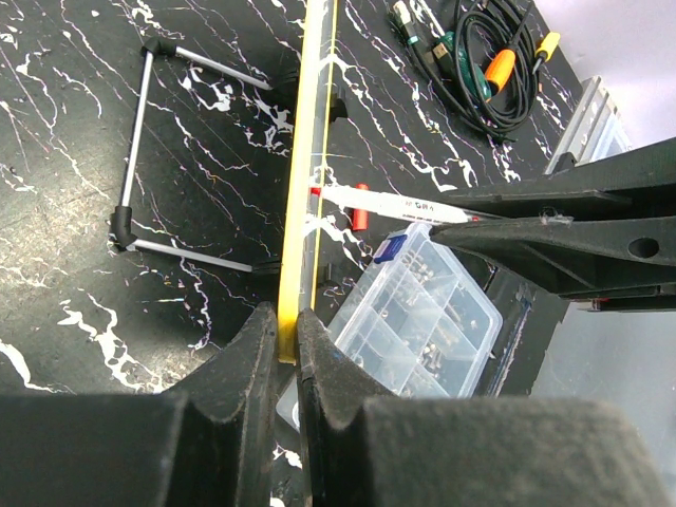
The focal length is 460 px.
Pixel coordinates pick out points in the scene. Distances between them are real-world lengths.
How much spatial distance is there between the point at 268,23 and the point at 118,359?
0.295m

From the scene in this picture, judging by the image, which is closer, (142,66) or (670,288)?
(670,288)

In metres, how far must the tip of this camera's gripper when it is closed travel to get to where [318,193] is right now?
0.042

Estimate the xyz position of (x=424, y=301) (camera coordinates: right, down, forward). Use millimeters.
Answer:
(72, 41, 395)

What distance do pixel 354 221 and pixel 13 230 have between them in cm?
25.5

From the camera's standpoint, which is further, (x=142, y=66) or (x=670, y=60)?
(x=670, y=60)

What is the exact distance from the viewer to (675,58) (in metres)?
0.691

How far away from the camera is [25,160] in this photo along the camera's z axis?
0.839 feet

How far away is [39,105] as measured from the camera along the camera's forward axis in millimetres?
265

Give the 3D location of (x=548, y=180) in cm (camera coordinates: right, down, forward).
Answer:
(8.9, -3.1, 20.4)

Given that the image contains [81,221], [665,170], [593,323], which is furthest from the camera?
[593,323]

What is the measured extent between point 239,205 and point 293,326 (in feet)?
0.736

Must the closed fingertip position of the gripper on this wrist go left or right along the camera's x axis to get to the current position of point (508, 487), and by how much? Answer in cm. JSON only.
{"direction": "right", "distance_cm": 2.9}

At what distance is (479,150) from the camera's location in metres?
0.539

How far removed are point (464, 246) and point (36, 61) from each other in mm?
278

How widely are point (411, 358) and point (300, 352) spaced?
291mm

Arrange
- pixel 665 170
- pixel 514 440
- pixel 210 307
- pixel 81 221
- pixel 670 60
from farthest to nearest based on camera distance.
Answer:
pixel 670 60 → pixel 210 307 → pixel 81 221 → pixel 665 170 → pixel 514 440

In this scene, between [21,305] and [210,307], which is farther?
[210,307]

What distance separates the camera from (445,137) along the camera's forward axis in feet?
1.655

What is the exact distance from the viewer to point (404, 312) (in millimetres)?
381

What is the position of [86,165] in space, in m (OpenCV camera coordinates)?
(-0.161, -0.056, 0.276)

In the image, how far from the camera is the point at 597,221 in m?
0.193

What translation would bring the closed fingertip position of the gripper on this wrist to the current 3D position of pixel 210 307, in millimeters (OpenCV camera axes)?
(-72, 19, 165)

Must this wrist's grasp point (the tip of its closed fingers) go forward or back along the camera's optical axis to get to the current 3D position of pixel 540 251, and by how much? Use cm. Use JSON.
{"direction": "forward", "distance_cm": 6.7}

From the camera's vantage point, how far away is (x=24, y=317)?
243 millimetres

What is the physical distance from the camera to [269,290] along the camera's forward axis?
34.6 centimetres

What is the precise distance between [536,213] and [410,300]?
0.186 m
